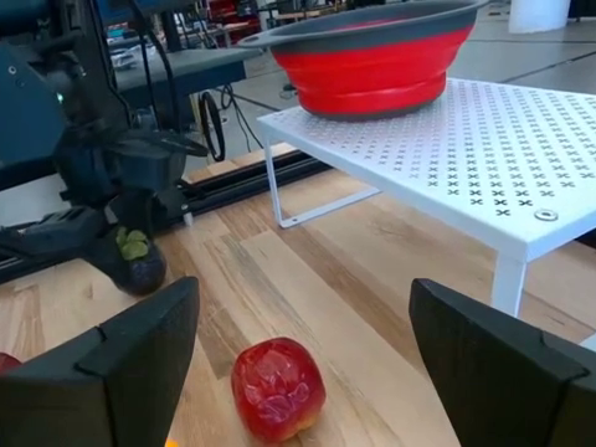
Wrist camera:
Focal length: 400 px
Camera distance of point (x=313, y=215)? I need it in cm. About 51.5 cm
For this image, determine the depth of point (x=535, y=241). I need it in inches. About 7.5 in
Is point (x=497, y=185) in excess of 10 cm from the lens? Yes
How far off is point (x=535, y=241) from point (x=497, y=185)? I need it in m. About 0.056 m
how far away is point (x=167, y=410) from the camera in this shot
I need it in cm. About 8.3 cm
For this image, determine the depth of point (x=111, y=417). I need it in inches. About 2.3 in
